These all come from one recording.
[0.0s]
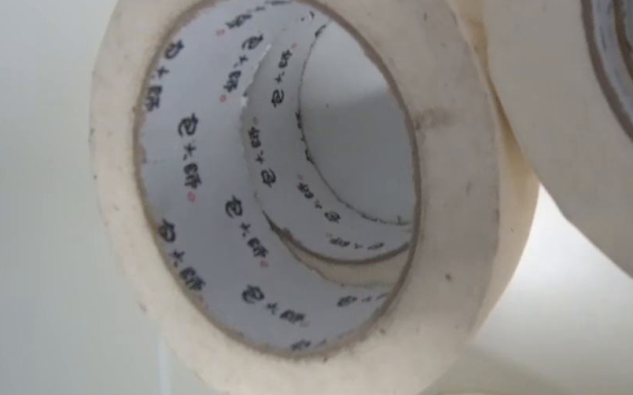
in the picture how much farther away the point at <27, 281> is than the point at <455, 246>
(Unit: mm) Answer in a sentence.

My estimate is 97 mm.

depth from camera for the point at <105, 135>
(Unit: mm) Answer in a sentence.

It's 155 mm away.

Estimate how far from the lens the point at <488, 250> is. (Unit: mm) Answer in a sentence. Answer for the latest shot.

I'd say 98 mm.

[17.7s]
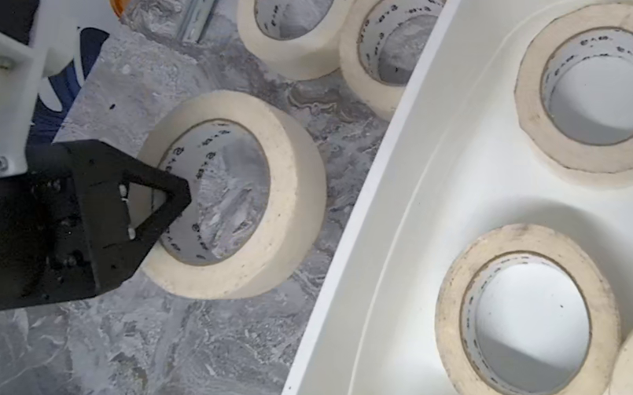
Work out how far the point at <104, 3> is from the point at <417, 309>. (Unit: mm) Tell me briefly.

Estimated: 527 mm.

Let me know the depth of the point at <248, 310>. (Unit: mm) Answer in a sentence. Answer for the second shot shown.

Its depth is about 444 mm.

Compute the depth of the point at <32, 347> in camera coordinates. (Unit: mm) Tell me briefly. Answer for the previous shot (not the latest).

Around 199 mm.

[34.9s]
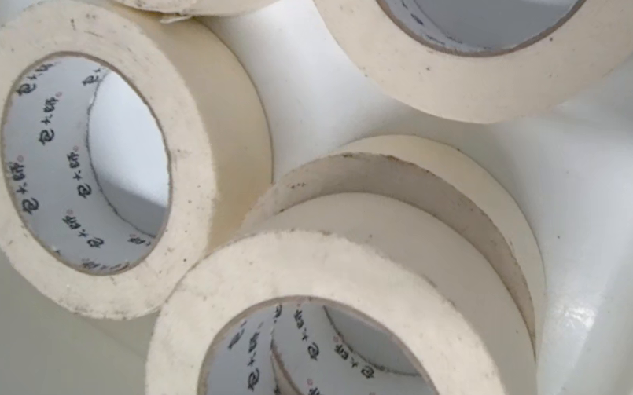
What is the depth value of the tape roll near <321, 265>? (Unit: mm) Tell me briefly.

Looks like 149 mm.

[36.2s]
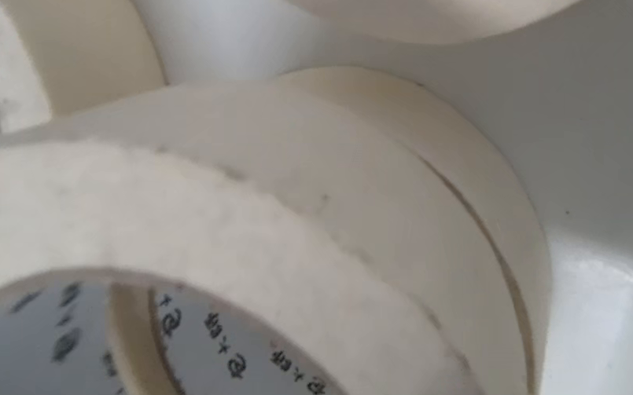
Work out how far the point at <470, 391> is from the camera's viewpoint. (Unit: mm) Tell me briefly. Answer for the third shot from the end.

Roughly 314 mm from the viewpoint.

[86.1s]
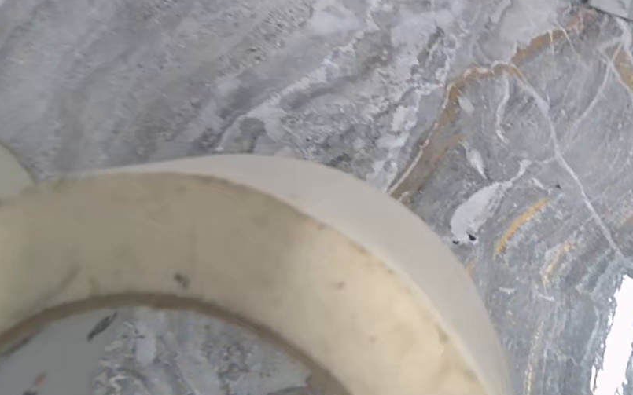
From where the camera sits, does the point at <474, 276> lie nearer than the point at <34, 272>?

no

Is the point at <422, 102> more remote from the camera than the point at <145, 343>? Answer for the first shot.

no

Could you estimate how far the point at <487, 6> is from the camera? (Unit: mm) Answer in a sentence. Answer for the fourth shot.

That's 87 mm.

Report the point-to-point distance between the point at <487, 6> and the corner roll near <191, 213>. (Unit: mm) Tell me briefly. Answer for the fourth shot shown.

Roughly 57 mm in a straight line.

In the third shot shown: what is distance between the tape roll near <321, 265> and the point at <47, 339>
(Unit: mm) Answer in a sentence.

It's about 174 mm.

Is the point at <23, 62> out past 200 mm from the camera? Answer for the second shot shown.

yes

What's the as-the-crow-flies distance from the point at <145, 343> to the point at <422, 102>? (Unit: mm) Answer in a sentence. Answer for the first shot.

That's roughly 160 mm.

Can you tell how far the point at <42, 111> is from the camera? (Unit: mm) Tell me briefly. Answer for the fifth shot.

258 mm, roughly.

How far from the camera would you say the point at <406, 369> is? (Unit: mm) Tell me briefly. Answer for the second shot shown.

Depth: 369 mm.

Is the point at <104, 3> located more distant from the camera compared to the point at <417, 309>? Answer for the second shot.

yes

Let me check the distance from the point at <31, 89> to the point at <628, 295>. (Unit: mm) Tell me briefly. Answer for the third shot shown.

Somewhere around 244 mm.

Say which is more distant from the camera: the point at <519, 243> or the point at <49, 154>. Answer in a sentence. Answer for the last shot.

I think the point at <49, 154>.

